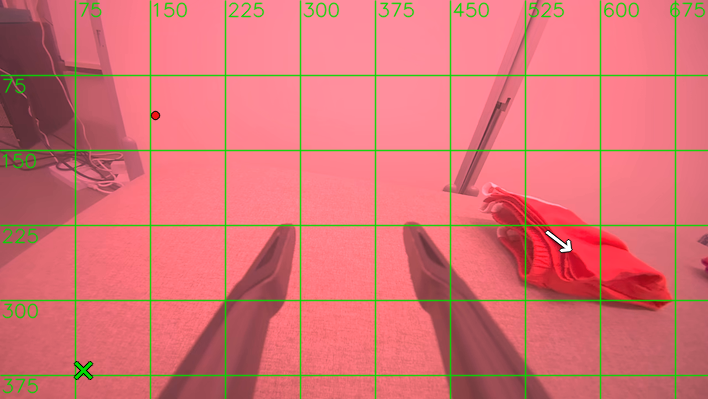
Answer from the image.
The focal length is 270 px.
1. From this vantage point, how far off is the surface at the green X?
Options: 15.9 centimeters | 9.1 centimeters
15.9 centimeters
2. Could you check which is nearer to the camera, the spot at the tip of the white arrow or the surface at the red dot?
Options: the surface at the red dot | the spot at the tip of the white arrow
the spot at the tip of the white arrow
